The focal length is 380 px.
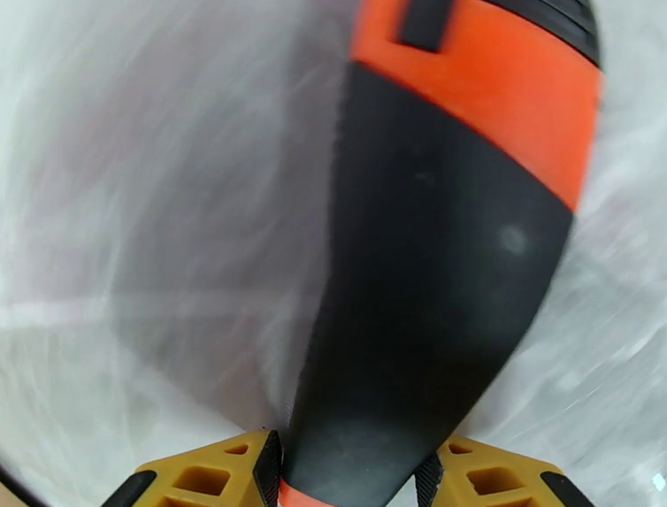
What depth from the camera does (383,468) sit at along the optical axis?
2.70 inches

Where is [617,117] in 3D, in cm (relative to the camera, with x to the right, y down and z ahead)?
(6.5, -3.2, 6.2)

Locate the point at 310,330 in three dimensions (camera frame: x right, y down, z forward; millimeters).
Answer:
(-5, 17, 82)

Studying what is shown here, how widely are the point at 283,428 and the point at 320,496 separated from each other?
2.2 cm

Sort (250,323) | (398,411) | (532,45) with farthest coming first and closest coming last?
(250,323)
(398,411)
(532,45)

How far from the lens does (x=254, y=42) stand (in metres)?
0.06

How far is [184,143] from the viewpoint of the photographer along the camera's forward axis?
0.231 ft

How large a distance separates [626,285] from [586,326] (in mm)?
16

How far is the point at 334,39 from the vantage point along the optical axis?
6.3 centimetres

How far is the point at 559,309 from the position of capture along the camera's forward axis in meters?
0.08

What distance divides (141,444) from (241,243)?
8.5 cm

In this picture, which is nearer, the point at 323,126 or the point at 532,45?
the point at 532,45

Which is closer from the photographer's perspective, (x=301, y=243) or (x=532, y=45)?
(x=532, y=45)

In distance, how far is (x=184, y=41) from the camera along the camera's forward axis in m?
0.06

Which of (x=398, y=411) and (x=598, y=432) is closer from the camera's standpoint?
(x=398, y=411)

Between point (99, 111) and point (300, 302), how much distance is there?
0.07 meters

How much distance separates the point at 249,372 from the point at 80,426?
0.09 metres

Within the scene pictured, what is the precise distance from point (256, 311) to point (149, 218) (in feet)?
0.10

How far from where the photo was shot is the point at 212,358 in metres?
0.09

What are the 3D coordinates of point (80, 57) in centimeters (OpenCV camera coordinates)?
(-6.3, -4.8, 6.4)

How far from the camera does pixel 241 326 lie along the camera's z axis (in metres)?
0.08

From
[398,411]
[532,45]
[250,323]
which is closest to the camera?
[532,45]

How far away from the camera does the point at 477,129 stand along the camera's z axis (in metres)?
0.04
